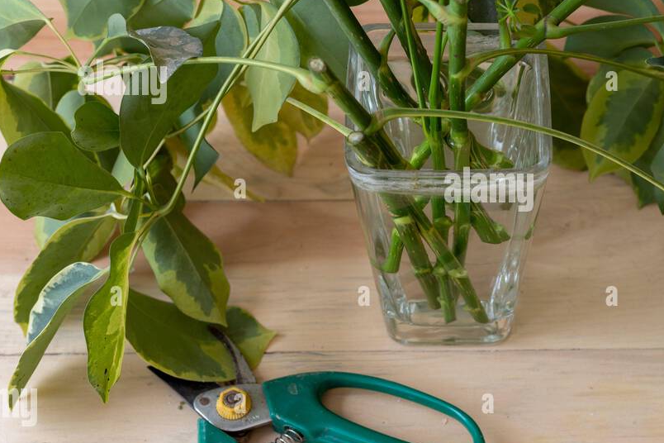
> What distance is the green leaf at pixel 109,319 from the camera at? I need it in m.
0.790 m.
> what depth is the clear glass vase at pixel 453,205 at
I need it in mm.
843 mm.
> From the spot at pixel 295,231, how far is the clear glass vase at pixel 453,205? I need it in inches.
7.1 in.
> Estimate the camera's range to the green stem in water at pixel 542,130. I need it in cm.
76.7 cm.
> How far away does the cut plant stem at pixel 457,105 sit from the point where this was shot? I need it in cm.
78.0 cm.
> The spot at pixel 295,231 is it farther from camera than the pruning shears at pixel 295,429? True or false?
True.
